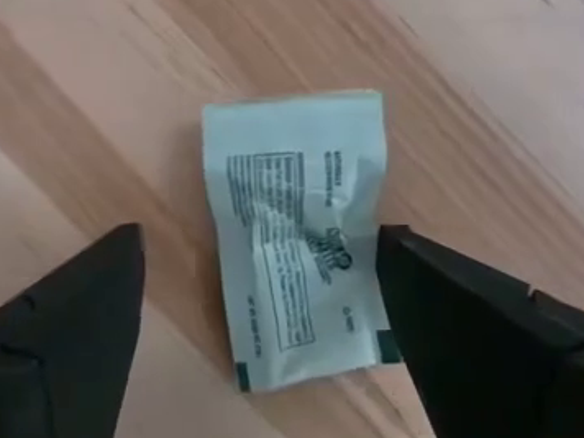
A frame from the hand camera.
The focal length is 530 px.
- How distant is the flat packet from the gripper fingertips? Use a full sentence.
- Measured from the fingertips, the flat packet is 1.2 centimetres away.
